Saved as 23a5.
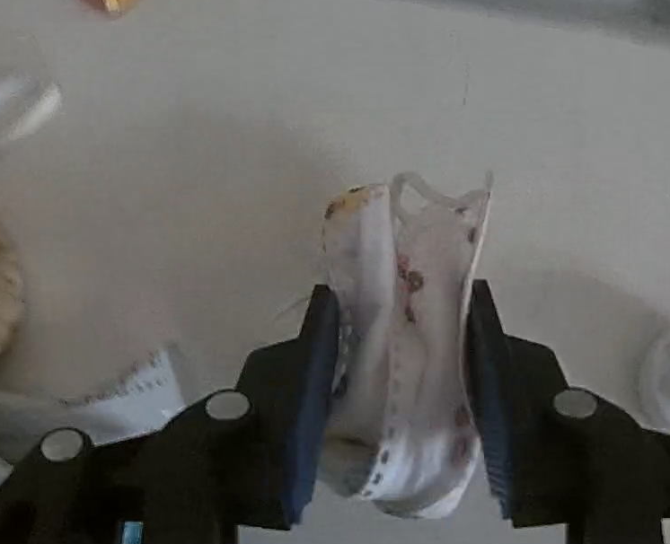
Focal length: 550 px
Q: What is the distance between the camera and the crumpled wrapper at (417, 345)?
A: 10.8 centimetres
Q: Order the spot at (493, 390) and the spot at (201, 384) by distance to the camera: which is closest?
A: the spot at (493, 390)
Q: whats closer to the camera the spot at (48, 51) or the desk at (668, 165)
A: the desk at (668, 165)
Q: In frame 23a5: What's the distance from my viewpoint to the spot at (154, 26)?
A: 21.3 centimetres
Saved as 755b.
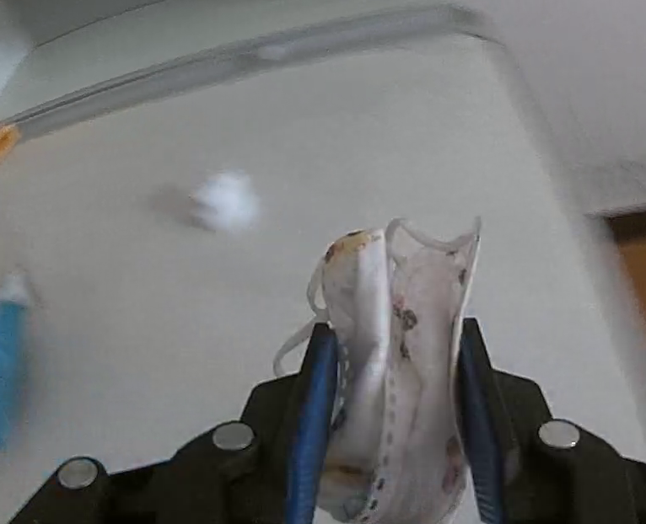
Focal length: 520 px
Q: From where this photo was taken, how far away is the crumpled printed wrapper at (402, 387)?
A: 10.5 centimetres
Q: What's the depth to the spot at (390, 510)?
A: 9.9 centimetres
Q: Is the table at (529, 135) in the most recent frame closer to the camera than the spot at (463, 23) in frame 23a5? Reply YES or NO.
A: NO
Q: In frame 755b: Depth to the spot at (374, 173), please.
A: 26.5 centimetres
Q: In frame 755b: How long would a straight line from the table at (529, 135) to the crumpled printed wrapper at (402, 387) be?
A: 20.0 centimetres
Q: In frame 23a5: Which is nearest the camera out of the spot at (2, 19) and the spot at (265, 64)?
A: the spot at (265, 64)
